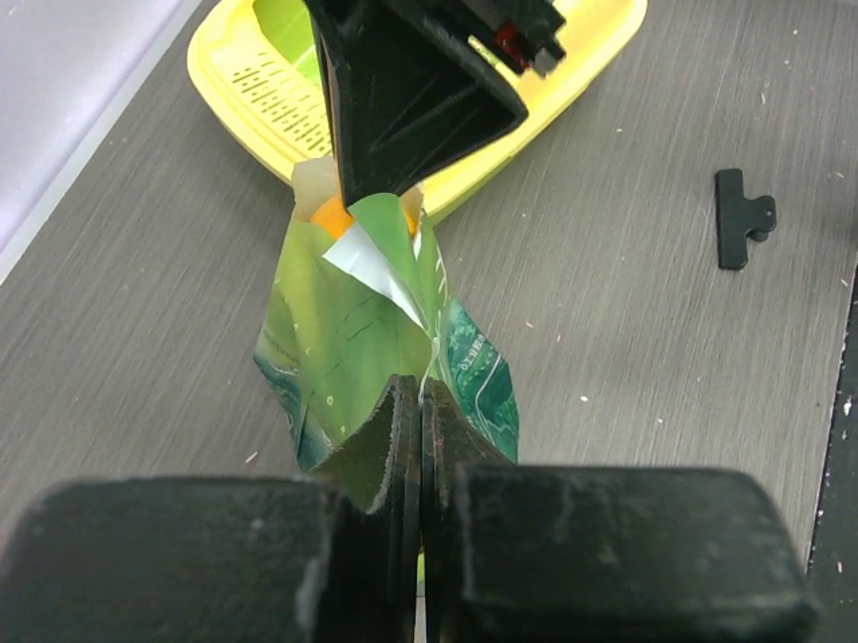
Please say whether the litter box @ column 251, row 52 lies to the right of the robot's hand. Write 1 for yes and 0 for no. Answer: 0
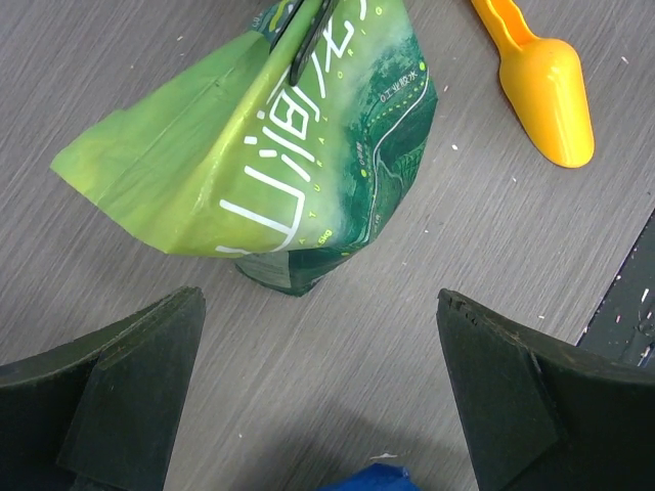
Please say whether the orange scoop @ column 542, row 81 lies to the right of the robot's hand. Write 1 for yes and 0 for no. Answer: 1
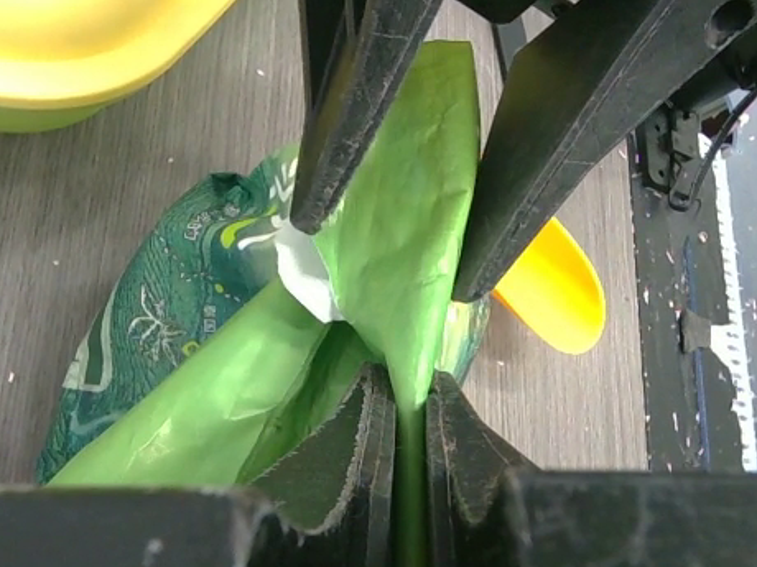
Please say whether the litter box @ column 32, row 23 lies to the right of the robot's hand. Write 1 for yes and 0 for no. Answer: 0
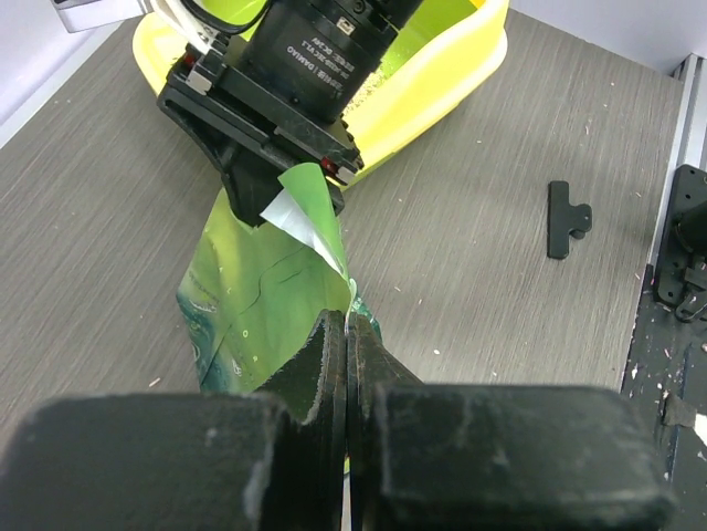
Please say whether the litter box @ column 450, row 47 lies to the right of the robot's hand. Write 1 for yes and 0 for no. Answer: 1
